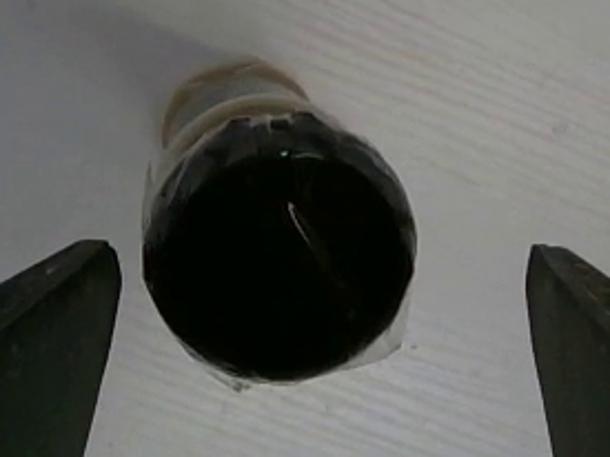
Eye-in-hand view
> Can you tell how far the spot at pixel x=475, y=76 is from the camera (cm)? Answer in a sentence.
The spot at pixel x=475, y=76 has a depth from the camera of 23.6 cm.
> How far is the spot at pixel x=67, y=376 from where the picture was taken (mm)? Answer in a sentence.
Looking through the camera, the spot at pixel x=67, y=376 is about 129 mm away.
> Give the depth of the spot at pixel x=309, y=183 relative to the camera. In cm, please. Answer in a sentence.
The camera sees the spot at pixel x=309, y=183 at a depth of 12.0 cm.
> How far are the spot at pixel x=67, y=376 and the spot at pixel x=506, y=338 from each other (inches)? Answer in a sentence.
distance from the spot at pixel x=67, y=376 to the spot at pixel x=506, y=338 is roughly 6.3 in
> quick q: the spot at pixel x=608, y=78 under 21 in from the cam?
Yes.
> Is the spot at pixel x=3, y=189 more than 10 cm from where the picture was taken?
Yes.
